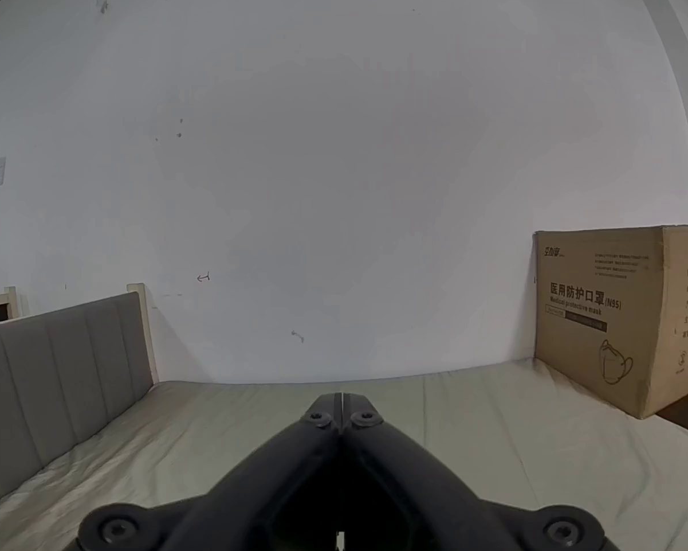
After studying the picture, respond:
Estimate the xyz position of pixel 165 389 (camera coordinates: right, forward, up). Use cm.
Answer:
(-65.3, 104.1, -43.0)

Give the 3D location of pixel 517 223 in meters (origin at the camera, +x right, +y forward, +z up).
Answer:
(0.661, 1.118, 0.192)

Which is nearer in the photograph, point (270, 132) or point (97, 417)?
point (97, 417)

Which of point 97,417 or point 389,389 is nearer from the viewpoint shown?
point 97,417

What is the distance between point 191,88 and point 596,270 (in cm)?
156.2

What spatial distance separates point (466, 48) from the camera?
3.426 feet

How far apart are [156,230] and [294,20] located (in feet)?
3.28

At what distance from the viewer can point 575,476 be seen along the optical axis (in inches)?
18.32

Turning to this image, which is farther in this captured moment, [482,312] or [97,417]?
[482,312]

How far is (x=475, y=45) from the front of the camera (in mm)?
1042

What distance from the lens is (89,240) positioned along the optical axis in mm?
1076

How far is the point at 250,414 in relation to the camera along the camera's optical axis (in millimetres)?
888

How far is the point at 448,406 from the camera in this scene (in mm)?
869

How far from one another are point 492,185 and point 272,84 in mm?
910

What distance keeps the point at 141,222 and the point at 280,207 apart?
0.56 m

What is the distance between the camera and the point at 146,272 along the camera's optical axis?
1.10 metres

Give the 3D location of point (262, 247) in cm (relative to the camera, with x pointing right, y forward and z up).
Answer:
(-28.6, 110.7, 9.7)

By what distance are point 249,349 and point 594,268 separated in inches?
46.80

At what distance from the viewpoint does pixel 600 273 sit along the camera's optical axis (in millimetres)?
771

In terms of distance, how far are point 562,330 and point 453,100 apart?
0.94m

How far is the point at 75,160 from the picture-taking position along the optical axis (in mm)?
1042
